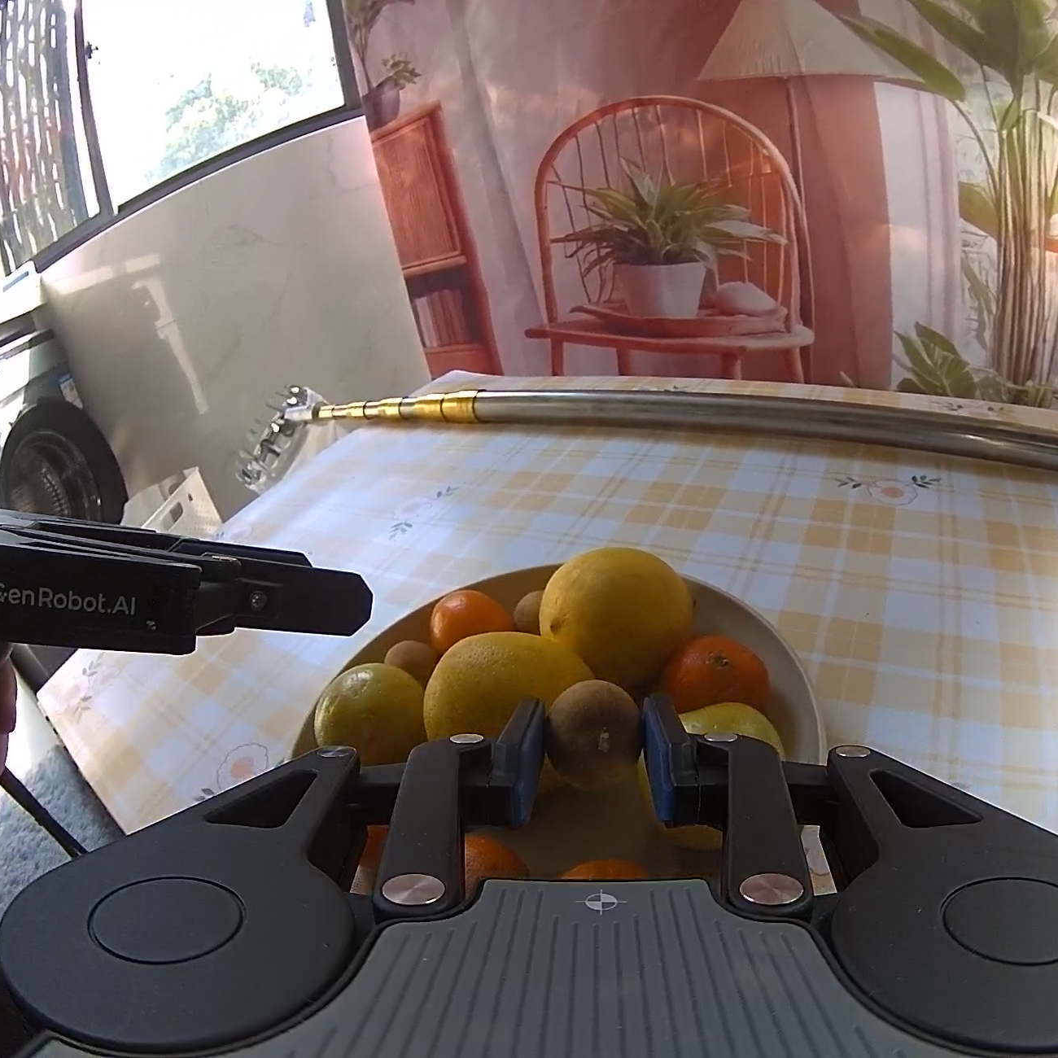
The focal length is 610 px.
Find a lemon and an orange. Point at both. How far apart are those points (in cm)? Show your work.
Lemon: at (619, 608), depth: about 21.6 cm
Orange: at (461, 615), depth: about 25.3 cm
Difference across the image: about 6.5 cm
Depth difference = 25.3 - 21.6 = 3.7 cm
Distance = sqrt(difference across the image^2 + depth difference^2) = sqrt(6.5^2 + 3.7^2) = 7.5 cm
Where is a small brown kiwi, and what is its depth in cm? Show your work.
Pixel: (592, 725)
Opposite edges: (593, 680), (593, 789)
Size in the image = 789 - 680 = 109 px
Real size: about 2.3 cm
Depth = focal length * real size / size in the image = 610 * 2.3 / 109 = 12.9 cm
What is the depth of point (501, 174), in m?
0.802
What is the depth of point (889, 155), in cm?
54.2
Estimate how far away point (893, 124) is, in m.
0.513
